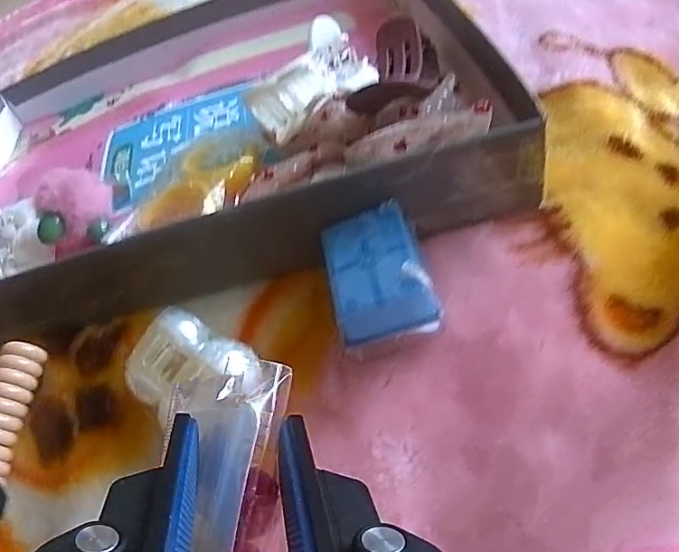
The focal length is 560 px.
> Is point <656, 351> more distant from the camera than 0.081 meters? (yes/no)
yes
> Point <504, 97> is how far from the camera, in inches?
Somewhere near 8.4 inches.
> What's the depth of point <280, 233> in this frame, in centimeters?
I'd say 19.3 centimeters.
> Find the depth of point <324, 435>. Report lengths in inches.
Around 6.8 inches.
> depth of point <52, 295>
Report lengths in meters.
0.198 meters, roughly.
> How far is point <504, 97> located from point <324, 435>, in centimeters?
approx 14.8 centimeters
